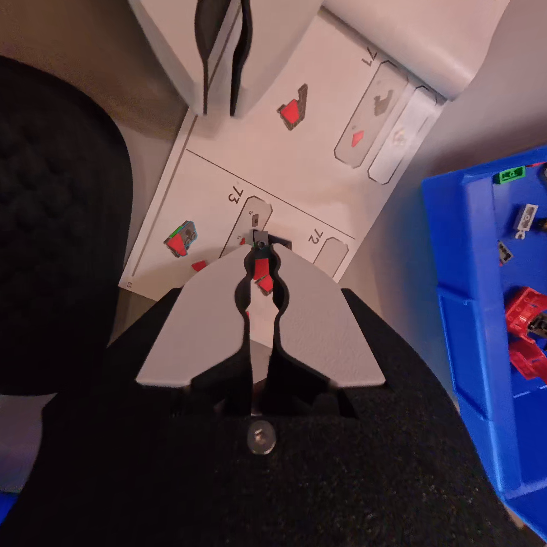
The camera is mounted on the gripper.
Prompt: Which object lies further away from the lens, pixel x=194, y=194 or pixel x=435, y=367?
Response: Pixel x=435, y=367 is further.

Prompt: What is the depth value of the manual at x=277, y=172? Report lengths in centimetres. No need to be exact.
Response: It's 15 centimetres away.

Prompt: Guess how far the small grey plate at x=260, y=237 is from the lens. Report lengths in centimetres. No need to be exact.
Response: Depth: 15 centimetres.

Prompt: Could you estimate how far pixel x=360, y=387 is from the camera? Report lengths in centimetres. No need to be exact.
Response: About 6 centimetres from the camera.

Prompt: the depth at pixel x=510, y=507? Report lengths in centimetres. No need to be exact.
Response: About 16 centimetres from the camera.

Prompt: Of pixel x=21, y=170 and pixel x=337, y=348, which lies nearer to the camera?
Response: Pixel x=337, y=348 is closest.

Prompt: distance camera pixel x=359, y=323
Report lengths in centimetres. No need to be exact.
Response: I'd estimate 8 centimetres.

